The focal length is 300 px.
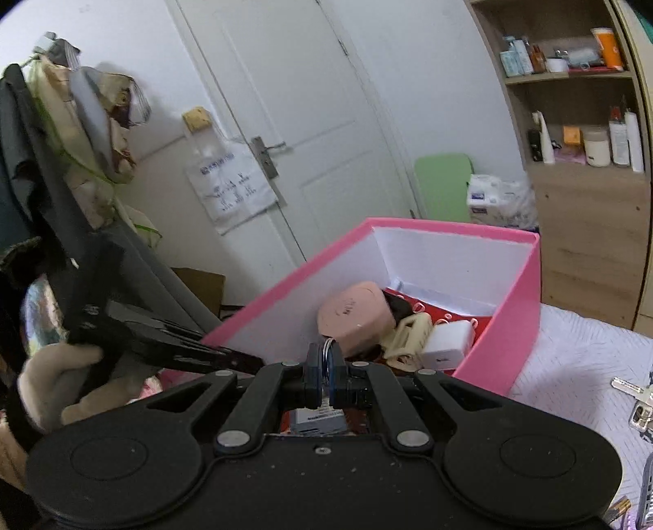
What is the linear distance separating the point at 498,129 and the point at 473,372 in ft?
4.556

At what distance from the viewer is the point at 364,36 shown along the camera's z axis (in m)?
1.211

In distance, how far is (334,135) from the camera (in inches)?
54.77

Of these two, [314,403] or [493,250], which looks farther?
[493,250]

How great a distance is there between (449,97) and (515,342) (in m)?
1.438

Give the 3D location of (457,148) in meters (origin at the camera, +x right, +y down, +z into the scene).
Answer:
(0.689, -0.697, 1.329)

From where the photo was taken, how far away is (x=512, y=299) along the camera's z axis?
0.159 metres

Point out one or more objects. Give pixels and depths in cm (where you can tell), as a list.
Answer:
- white patterned bed cover (579, 367)
- box (518, 326): 17.7 cm
- metal key ring (327, 352)

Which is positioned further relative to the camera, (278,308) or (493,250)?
(278,308)

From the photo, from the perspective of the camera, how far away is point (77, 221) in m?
0.512

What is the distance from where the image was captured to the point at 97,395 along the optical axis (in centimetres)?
18.0

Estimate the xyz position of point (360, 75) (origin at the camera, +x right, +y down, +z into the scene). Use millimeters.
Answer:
(216, -1169, 1389)

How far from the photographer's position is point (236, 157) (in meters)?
1.164

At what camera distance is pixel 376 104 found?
147.9 cm

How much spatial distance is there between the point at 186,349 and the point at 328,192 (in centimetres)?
133.4

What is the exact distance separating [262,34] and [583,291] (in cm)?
179.0

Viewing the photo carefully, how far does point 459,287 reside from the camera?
0.297 meters
